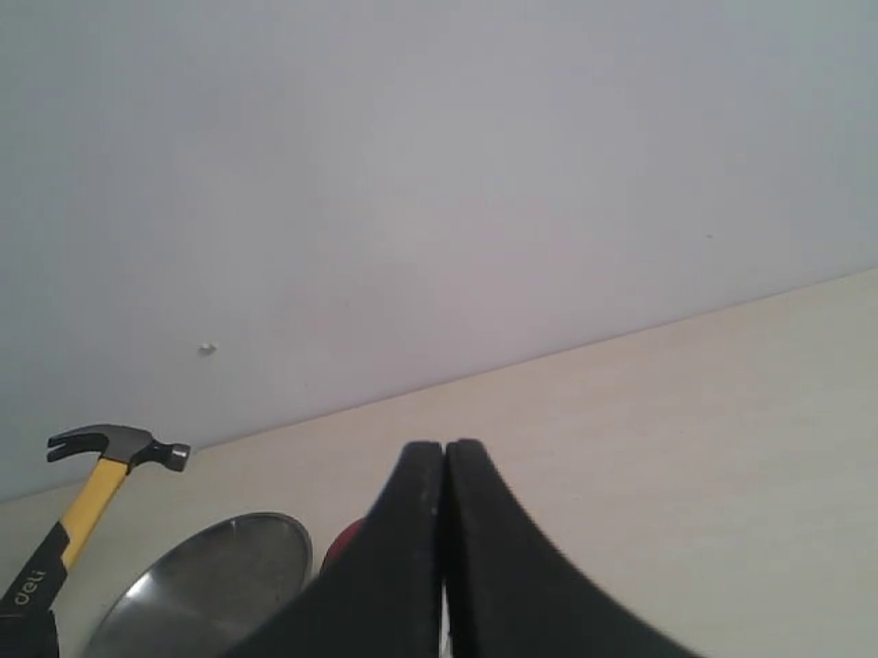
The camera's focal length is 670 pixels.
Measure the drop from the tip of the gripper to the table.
About 11.7 inches.
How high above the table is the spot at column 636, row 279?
About 2.3 inches.
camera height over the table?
About 14.7 inches.
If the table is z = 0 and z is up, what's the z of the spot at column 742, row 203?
About 4.1 inches.
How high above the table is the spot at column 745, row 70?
About 8.7 inches.
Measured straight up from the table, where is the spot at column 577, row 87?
About 10.1 inches.
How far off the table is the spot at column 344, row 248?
About 7.3 inches.
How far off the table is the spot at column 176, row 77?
About 15.4 inches.
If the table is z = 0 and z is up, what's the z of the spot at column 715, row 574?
About 0.0 inches.
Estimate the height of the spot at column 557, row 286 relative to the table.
About 3.0 inches.
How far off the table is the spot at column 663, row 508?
About 0.0 inches.
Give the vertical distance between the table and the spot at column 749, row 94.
About 7.9 inches.
